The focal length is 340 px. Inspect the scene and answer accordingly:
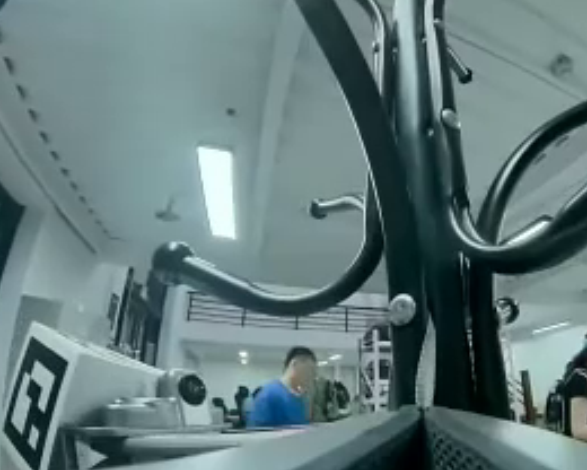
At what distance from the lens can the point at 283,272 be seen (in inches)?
191.14

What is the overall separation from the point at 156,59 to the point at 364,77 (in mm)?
2178

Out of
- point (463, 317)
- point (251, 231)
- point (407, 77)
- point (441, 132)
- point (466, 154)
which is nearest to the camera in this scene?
point (463, 317)

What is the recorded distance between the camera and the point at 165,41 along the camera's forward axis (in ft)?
5.927

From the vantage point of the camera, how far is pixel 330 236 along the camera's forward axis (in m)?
3.729

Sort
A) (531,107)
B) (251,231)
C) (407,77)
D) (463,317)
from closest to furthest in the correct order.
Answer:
1. (463,317)
2. (407,77)
3. (531,107)
4. (251,231)

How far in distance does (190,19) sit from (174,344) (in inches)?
207.15

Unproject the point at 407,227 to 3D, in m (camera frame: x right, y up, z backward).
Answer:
(0.047, 0.003, -0.138)

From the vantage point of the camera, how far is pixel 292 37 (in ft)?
4.770

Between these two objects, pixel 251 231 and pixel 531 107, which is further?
pixel 251 231

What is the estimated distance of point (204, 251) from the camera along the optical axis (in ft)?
14.632

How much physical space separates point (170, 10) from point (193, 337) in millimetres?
4827

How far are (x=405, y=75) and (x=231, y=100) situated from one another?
7.004 feet

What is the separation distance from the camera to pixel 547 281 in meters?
3.109

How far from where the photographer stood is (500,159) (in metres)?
2.186

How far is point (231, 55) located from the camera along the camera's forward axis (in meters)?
1.837

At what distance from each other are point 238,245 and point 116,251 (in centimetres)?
192.7

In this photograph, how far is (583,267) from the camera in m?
2.904

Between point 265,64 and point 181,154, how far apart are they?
1.135 metres

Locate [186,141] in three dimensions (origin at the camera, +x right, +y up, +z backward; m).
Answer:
(-0.796, 0.666, -2.567)

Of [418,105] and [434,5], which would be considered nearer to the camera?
[418,105]

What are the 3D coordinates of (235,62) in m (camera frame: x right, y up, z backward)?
(-0.360, 0.941, -1.874)
